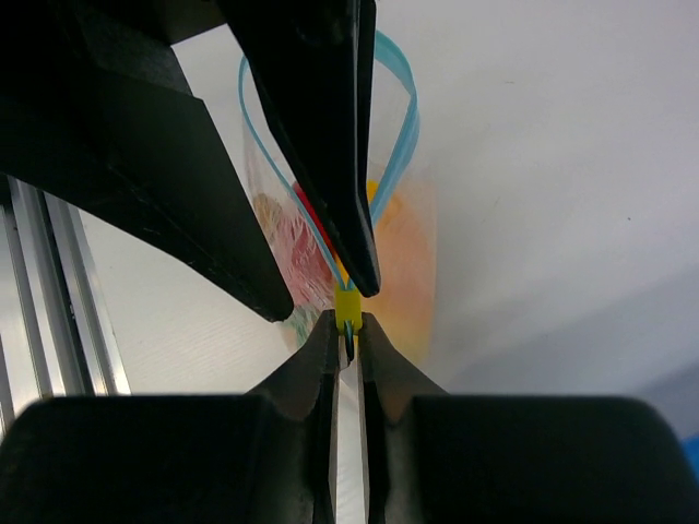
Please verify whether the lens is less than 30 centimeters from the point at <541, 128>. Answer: no
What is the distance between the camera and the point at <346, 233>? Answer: 10 centimeters
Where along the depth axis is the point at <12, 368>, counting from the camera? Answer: 32 centimeters
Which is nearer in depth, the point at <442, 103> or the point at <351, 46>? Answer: the point at <351, 46>
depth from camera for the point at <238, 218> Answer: 11 centimeters
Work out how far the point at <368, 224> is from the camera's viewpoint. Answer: 10 centimeters
